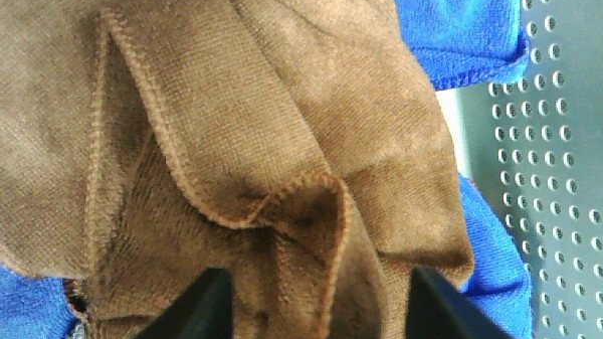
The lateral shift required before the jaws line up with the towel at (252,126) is 2 centimetres to the left.
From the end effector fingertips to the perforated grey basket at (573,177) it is 12 centimetres.
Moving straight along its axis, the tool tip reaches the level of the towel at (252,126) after 4 centimetres.
